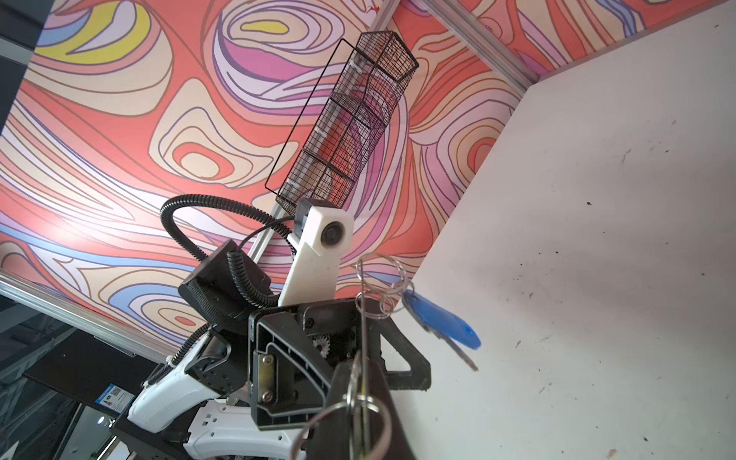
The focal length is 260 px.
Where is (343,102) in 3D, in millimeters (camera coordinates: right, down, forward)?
(-22, -274, 596)

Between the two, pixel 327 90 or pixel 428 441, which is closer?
pixel 428 441

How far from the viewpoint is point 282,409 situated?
0.154 meters

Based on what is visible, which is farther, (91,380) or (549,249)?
(91,380)

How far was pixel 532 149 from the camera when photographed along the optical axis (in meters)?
0.499

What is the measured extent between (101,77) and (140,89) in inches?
3.00

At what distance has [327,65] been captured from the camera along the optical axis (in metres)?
0.591

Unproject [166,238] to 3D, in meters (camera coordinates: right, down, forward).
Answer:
(-0.451, 0.020, 0.621)

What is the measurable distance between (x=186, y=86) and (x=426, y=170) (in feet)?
1.938

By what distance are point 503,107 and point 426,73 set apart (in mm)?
223

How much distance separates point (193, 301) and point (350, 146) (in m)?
0.494

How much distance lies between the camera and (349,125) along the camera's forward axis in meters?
0.616

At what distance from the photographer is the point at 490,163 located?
1.974ft

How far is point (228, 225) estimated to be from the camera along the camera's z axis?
2.068 feet

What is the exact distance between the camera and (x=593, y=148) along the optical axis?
0.378m

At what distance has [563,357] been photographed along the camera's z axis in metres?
0.283

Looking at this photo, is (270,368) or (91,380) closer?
(270,368)

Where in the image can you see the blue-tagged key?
[438,318]
